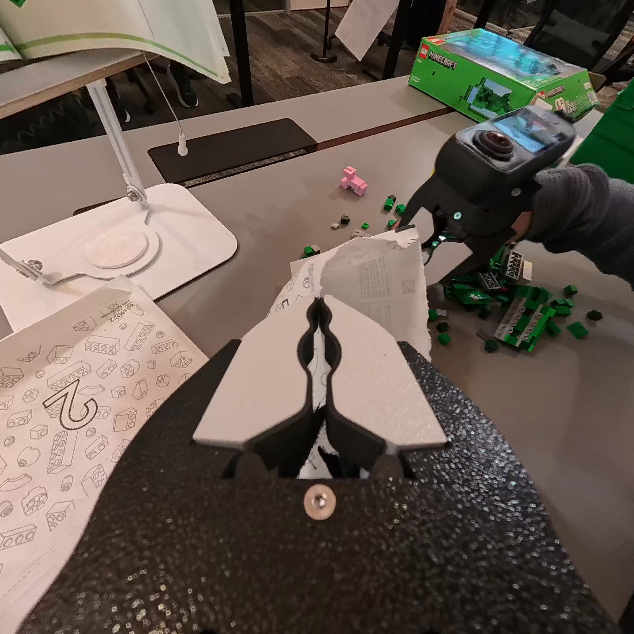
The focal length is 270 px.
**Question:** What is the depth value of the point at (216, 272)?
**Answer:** 30.5 centimeters

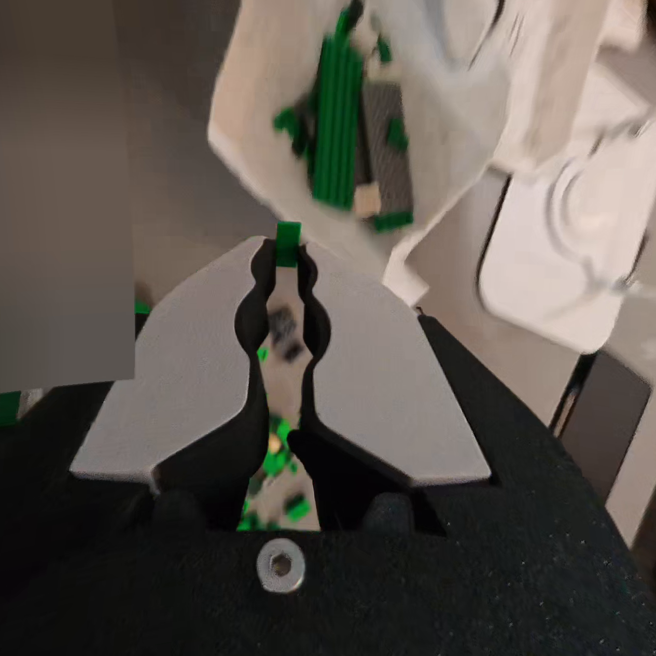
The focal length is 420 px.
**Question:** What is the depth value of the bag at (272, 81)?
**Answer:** 19.5 centimeters

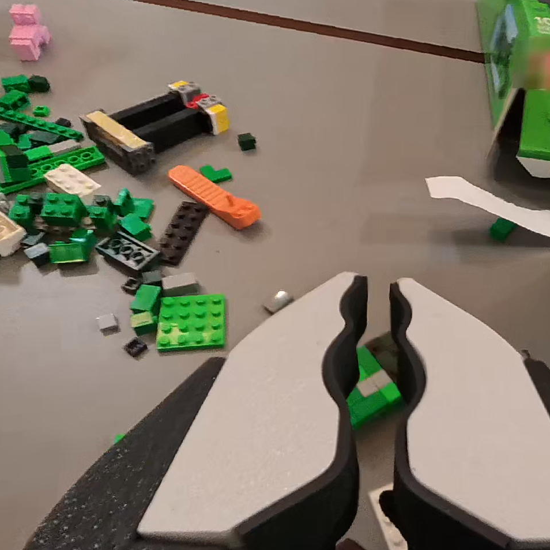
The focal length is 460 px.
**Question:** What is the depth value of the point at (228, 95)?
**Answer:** 39.5 centimeters

